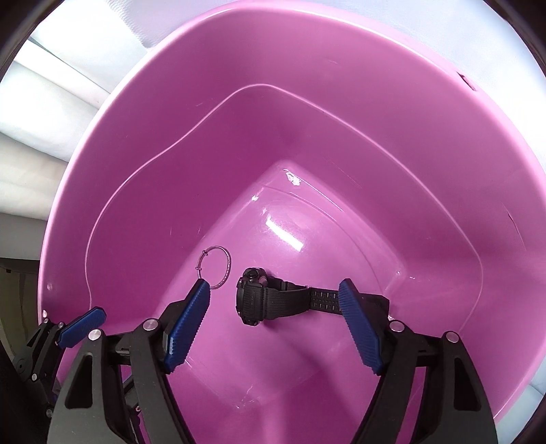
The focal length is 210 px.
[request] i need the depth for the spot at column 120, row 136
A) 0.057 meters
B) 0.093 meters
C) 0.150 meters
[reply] B
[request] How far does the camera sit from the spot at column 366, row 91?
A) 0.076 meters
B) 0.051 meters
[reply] A
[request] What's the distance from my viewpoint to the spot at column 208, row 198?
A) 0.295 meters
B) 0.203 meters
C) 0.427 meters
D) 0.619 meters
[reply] B
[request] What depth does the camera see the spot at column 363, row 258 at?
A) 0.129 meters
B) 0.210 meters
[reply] B
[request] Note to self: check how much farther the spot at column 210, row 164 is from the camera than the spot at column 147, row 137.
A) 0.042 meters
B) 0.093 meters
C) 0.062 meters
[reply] C
